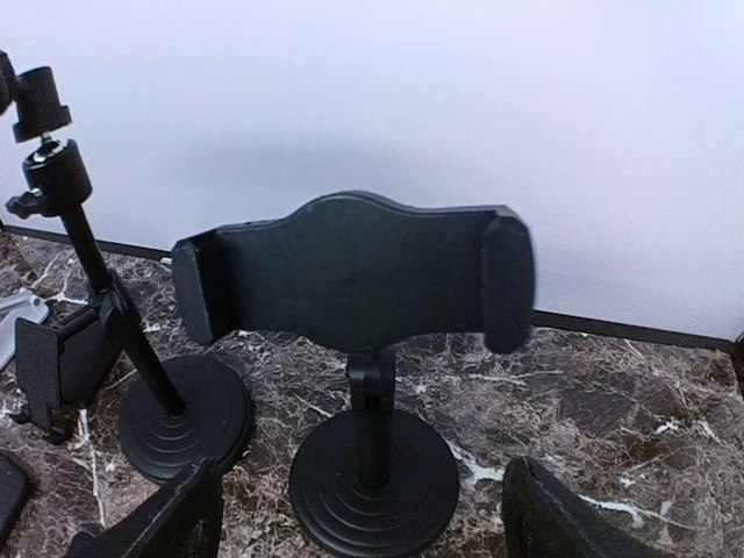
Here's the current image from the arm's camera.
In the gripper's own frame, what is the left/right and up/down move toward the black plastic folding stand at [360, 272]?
left: 0 mm, up: 52 mm
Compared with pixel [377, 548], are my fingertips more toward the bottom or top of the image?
top
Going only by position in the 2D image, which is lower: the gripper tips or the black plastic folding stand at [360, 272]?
the gripper tips
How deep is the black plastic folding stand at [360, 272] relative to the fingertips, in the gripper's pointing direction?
roughly 16 mm
